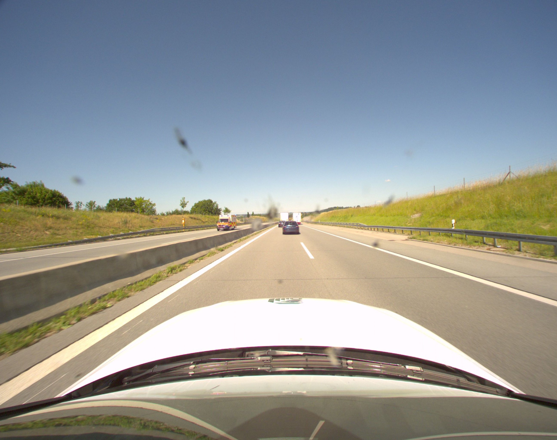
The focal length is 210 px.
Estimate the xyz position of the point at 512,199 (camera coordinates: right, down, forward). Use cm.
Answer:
(1446, -123, 1309)

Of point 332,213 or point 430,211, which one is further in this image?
point 332,213

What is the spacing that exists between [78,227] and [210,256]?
22614 mm

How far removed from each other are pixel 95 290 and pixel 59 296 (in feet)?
2.04

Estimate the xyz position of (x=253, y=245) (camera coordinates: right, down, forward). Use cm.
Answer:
(-175, 162, 1275)

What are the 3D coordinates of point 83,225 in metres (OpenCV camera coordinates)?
(-21.82, 0.73, 22.88)

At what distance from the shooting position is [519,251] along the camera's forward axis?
8.36 metres

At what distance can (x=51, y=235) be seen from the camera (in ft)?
60.8

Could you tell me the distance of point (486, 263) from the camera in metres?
6.83

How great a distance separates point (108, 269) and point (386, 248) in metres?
11.0

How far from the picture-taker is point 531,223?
1034cm

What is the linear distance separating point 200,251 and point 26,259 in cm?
874

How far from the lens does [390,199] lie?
34.3 meters

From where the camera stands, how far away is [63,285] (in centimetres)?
374

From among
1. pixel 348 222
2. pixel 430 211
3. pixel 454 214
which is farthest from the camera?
pixel 348 222

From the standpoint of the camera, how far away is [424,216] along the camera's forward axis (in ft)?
69.7

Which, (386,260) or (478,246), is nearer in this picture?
(386,260)

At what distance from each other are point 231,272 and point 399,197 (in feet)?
106

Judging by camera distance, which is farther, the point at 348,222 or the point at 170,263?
the point at 348,222

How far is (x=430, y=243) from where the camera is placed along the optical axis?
40.4 ft

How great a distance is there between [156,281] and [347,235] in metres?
16.8

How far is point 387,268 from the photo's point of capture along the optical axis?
6.35 meters

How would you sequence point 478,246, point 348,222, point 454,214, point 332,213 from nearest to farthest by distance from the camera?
point 478,246, point 454,214, point 348,222, point 332,213
